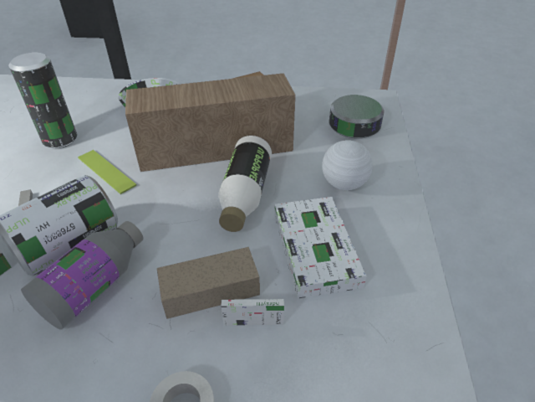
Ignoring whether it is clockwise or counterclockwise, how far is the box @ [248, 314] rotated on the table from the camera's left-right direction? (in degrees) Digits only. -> 1
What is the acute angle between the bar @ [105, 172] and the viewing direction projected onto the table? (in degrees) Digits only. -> 46
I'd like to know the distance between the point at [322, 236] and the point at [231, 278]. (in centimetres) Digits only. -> 12
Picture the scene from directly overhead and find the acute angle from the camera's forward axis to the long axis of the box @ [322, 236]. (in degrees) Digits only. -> 10
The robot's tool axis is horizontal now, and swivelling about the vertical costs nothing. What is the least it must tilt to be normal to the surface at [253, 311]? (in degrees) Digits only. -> 0
